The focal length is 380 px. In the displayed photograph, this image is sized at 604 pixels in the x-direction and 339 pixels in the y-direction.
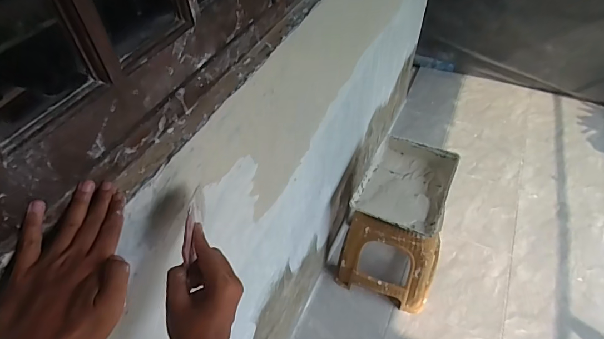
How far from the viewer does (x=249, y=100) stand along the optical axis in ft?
1.854

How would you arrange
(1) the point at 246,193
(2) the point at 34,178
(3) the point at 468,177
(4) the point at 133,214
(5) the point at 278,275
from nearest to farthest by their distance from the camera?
(2) the point at 34,178, (4) the point at 133,214, (1) the point at 246,193, (5) the point at 278,275, (3) the point at 468,177

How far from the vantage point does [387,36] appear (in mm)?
1287

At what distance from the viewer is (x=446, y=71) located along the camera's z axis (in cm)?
233.7

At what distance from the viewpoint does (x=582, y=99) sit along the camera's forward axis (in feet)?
6.953

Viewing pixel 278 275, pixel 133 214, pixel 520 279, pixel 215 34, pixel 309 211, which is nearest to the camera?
pixel 133 214

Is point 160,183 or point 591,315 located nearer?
point 160,183

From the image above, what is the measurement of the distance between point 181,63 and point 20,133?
190 millimetres

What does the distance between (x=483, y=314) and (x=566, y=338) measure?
0.280 m

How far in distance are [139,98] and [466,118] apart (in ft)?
6.652

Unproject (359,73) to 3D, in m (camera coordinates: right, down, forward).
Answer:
(0.170, -0.283, 1.116)

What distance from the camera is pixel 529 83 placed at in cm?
217.9

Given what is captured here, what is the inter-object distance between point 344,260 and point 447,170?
501mm

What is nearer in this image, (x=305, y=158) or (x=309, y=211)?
(x=305, y=158)

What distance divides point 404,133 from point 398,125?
7.6 cm

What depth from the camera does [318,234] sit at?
127.4 centimetres

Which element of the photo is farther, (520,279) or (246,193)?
(520,279)

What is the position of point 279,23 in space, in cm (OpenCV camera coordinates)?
(-3.7, -24.3, 62.7)

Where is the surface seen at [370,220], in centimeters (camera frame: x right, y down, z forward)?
(22.3, 16.7, 123.8)

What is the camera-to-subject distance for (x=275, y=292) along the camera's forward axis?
1030mm

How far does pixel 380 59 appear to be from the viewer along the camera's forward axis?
130.5 cm

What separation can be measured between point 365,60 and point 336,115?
231 mm

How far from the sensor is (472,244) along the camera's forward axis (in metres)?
1.611
